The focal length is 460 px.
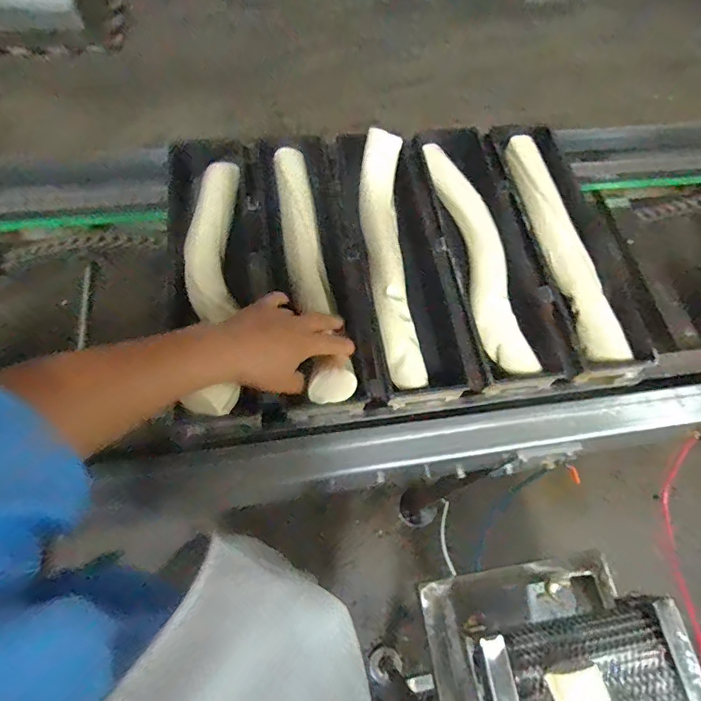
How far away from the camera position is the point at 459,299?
532mm

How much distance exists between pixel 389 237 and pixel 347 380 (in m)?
0.22

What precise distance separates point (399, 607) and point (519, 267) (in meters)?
0.99

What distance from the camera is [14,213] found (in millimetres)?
636

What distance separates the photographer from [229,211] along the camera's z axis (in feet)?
1.92

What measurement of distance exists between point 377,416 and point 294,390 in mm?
106

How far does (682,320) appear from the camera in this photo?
2.203ft

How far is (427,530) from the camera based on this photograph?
1.25m

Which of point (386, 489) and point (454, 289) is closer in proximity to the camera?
point (454, 289)

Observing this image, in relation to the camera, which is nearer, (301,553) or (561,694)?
(561,694)

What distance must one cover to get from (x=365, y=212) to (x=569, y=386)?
33.2cm

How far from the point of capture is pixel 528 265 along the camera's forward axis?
56.7cm

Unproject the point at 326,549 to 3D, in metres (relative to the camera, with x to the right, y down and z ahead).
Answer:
(-0.065, 0.536, 1.235)

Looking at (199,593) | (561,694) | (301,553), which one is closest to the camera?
(199,593)

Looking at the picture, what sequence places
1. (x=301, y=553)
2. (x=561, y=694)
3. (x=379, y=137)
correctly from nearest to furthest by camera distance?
(x=561, y=694) < (x=379, y=137) < (x=301, y=553)

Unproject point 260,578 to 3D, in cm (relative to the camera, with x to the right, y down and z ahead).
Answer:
(-5.8, 14.7, 29.6)

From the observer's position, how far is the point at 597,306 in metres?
0.56

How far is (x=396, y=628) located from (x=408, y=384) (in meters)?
0.95

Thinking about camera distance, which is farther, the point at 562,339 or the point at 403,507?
the point at 403,507

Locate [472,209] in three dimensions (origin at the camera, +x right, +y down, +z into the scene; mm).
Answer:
(162, -187, 607)

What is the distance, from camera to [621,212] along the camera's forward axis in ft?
2.58

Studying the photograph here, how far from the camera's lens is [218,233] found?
1.871 ft

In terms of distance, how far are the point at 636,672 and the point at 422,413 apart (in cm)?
34.6
